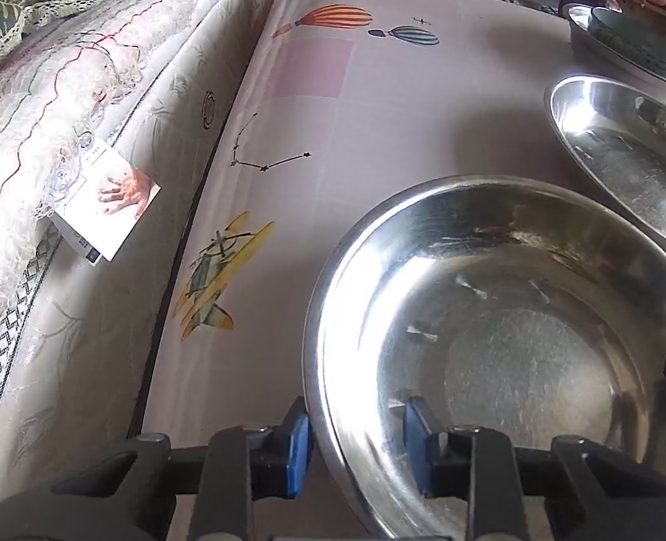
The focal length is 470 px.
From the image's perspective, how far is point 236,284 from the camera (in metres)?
0.215

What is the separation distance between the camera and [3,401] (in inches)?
7.52

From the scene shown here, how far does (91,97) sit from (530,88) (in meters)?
0.326

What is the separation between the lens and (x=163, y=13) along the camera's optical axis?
0.952ft

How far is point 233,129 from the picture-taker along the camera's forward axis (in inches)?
12.28

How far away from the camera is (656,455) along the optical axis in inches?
5.74

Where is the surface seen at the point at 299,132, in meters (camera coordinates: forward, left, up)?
(0.281, 0.021, 0.085)

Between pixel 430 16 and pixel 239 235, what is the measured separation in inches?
13.34

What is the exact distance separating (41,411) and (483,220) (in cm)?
24.7

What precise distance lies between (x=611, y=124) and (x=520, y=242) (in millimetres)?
203

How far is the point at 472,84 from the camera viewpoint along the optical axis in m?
0.342

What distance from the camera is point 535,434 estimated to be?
0.158 m

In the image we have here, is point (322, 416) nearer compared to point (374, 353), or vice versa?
point (322, 416)

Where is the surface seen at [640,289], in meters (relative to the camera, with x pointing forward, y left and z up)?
(0.184, -0.140, -0.007)

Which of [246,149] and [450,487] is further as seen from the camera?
[246,149]

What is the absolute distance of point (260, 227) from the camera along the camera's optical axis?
23.5 cm

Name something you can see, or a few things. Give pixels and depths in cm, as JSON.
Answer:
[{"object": "quilted cover", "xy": [7, 181], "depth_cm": 15.9}, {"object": "card", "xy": [106, 204], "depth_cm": 23.4}, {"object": "tablecloth", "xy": [342, 116], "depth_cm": 29.4}]

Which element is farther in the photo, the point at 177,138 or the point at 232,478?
the point at 177,138
